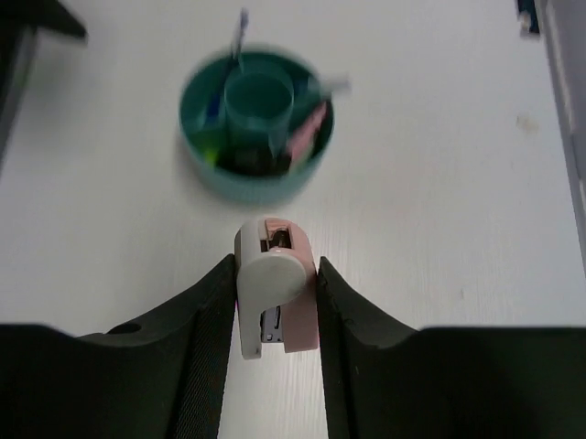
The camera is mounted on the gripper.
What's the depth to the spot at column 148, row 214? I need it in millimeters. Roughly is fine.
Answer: 398
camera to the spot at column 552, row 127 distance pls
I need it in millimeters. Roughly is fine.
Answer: 499
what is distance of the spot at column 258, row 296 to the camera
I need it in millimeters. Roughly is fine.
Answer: 137
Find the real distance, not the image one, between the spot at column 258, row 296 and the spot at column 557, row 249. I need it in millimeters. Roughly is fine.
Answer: 470
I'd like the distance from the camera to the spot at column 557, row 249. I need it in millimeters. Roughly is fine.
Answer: 451
